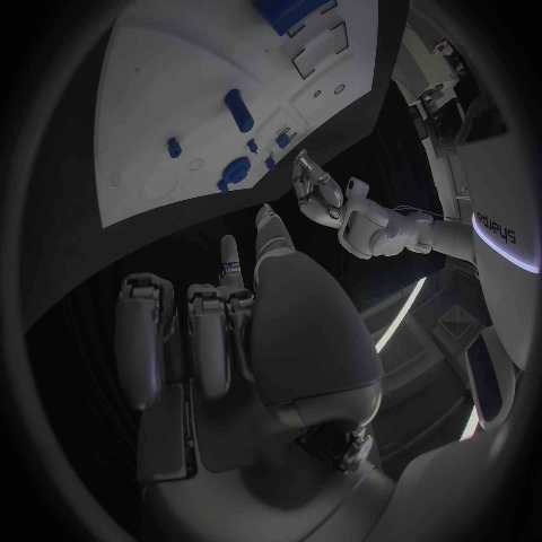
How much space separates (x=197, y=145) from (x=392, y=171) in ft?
5.15

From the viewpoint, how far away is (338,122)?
0.991ft

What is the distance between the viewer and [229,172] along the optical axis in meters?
0.26

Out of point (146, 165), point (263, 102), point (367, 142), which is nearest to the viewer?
point (146, 165)

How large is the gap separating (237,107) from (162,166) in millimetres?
117

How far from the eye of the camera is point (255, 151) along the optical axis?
0.766ft

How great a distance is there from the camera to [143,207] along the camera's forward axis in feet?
0.62

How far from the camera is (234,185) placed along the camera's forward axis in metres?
0.36

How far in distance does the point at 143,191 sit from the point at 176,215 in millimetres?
143

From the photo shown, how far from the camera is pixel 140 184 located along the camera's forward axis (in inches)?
5.78

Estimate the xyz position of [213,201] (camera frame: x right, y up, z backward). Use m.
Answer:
(-0.144, 0.149, -0.377)

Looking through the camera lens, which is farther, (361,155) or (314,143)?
(361,155)

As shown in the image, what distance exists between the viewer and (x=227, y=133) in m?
0.18

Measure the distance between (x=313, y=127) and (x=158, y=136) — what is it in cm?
31.8

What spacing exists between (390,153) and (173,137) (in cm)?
161.7

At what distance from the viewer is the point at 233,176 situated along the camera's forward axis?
27.3 centimetres

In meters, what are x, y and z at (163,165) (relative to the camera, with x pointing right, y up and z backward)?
(-0.136, 0.110, -0.152)

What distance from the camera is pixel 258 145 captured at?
0.25 metres

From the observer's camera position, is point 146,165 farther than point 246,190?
No

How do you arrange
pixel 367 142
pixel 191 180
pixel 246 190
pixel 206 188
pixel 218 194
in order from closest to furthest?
pixel 191 180
pixel 206 188
pixel 218 194
pixel 246 190
pixel 367 142

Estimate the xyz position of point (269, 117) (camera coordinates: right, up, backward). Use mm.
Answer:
(3, 191, -191)

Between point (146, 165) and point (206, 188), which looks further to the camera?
point (206, 188)

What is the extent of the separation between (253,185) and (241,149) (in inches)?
8.22
